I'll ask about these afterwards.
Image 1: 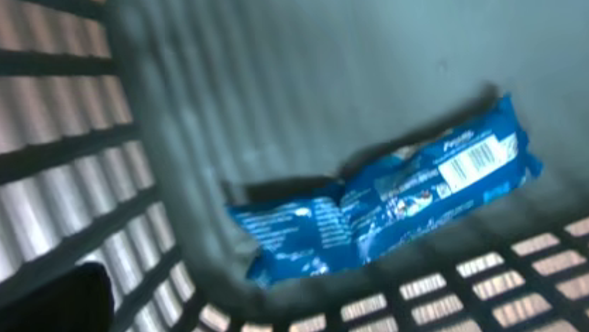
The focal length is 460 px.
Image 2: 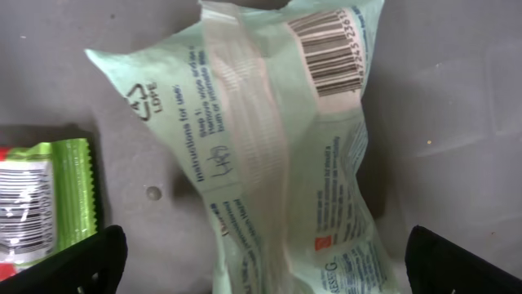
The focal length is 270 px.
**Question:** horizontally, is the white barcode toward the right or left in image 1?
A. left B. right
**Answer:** B

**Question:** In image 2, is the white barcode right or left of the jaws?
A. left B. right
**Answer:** A

